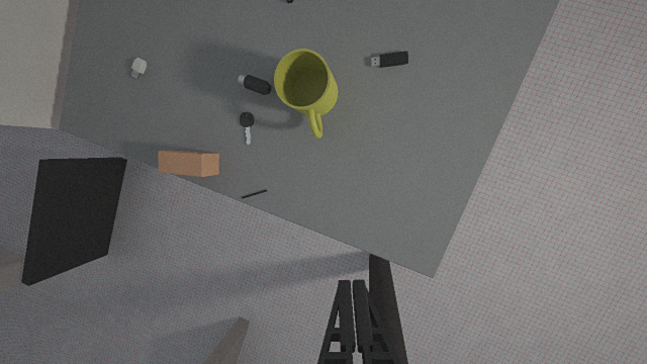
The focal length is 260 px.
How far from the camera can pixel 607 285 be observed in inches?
41.55

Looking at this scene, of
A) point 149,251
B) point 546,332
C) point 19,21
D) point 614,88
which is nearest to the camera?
point 19,21

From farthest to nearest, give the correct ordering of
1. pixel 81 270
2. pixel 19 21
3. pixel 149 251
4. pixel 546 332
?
pixel 81 270, pixel 149 251, pixel 546 332, pixel 19 21

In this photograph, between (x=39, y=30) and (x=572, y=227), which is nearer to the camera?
(x=39, y=30)

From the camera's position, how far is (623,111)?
38.45 inches

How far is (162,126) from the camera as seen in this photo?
0.458 meters

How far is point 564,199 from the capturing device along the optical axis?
3.430ft

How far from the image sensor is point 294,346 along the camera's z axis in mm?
1336

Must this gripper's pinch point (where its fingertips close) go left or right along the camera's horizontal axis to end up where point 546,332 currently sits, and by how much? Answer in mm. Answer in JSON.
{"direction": "right", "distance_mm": 950}

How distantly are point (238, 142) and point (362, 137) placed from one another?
208 millimetres

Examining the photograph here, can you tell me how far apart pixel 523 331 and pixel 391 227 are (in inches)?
47.40

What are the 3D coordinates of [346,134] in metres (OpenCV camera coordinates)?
(0.036, -0.074, 0.405)

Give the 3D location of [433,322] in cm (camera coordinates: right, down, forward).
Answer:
(51.2, 64.7, 119.6)

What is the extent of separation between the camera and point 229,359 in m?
1.224

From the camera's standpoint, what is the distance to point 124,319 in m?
1.506

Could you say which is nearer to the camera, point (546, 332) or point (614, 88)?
point (614, 88)

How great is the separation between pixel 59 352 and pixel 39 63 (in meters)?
2.073

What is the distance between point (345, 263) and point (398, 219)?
893 mm

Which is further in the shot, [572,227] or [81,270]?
[81,270]

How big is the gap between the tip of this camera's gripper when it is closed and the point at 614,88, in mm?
1434

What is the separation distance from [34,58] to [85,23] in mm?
112

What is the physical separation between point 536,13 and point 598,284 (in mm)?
1283

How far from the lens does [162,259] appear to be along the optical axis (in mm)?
1413

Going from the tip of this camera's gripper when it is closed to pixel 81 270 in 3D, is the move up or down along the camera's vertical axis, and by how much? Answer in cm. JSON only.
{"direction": "down", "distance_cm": 47.2}

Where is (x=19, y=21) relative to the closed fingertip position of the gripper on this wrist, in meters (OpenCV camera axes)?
(-0.515, -0.314, 0.306)

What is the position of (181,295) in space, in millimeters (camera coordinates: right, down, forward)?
(-780, 624, 1419)

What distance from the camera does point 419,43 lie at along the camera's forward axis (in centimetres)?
37.2
